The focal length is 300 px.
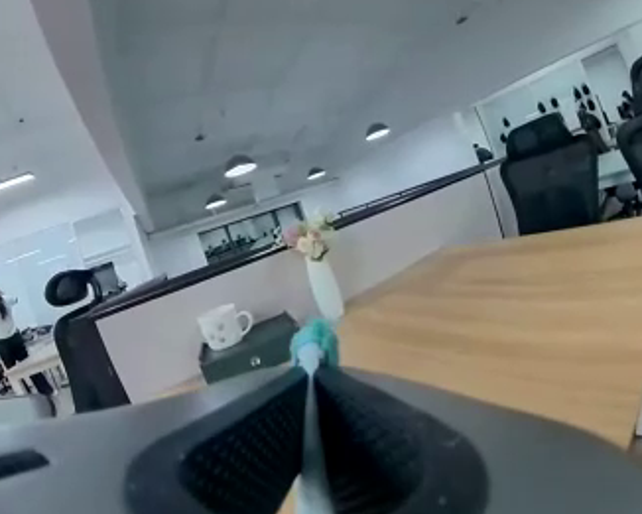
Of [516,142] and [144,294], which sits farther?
[516,142]

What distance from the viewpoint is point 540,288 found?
1.793 feet

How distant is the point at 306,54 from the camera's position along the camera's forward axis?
352.1cm

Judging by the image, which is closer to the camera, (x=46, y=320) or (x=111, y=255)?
(x=46, y=320)

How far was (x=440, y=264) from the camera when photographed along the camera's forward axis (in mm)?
981

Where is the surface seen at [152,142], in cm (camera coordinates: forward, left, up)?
(432.8, 286.0, 187.4)

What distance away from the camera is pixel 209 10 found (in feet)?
7.540

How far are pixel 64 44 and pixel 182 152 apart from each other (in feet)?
14.558

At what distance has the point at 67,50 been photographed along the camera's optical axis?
903 millimetres

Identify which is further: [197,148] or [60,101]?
[197,148]

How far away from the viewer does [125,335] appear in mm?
671

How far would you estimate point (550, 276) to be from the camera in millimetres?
567

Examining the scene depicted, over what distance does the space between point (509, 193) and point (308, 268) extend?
1239 mm

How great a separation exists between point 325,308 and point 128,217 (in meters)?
5.053

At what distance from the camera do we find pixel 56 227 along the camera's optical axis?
3916 millimetres

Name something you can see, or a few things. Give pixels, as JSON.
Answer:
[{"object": "pouch", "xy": [312, 497]}]

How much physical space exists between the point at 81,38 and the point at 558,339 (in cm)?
188.9

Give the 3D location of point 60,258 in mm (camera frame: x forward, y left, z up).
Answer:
(3927, 4278, -159)
